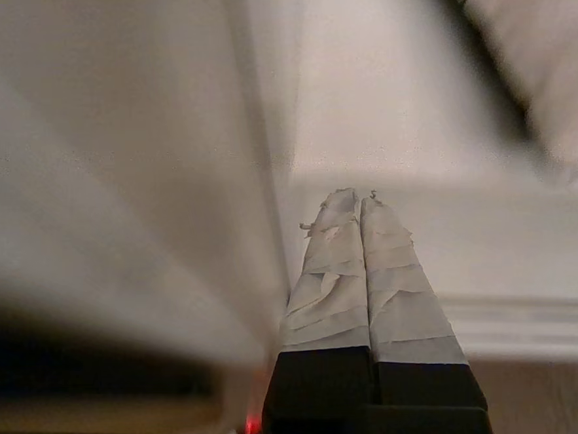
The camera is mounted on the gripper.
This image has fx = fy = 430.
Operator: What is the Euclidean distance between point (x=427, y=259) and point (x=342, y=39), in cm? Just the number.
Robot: 51.0
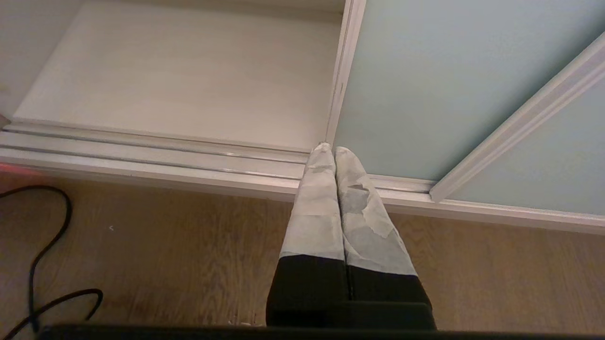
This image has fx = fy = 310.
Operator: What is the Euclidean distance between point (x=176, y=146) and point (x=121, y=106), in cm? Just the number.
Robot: 17.9
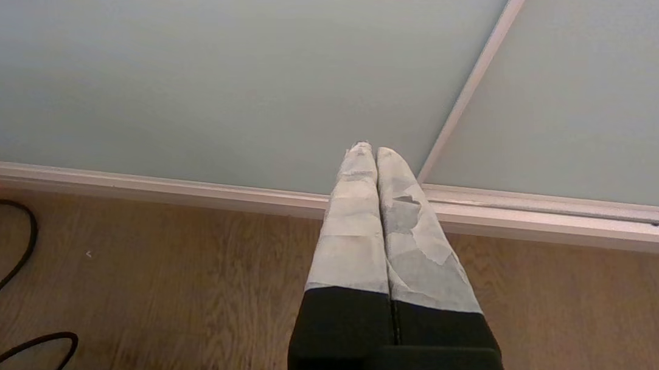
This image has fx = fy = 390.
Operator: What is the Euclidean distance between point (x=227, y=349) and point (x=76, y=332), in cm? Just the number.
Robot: 23.9
